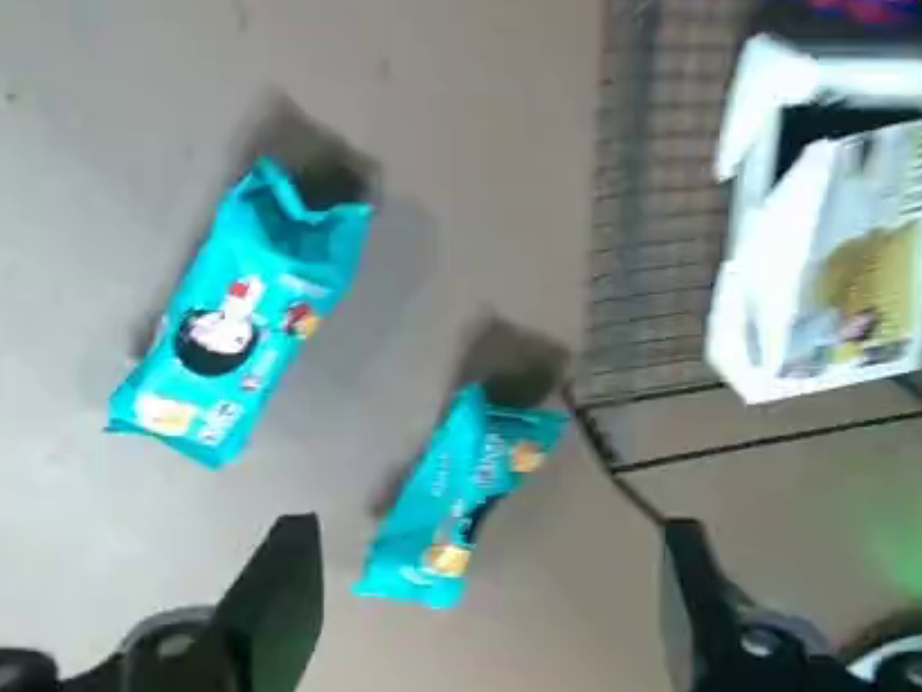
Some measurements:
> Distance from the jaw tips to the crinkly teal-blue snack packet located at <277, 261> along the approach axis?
About 6.6 inches
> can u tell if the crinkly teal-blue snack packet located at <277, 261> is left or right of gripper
Left
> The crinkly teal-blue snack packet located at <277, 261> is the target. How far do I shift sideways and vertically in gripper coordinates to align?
Left 3.5 inches, up 1.1 inches
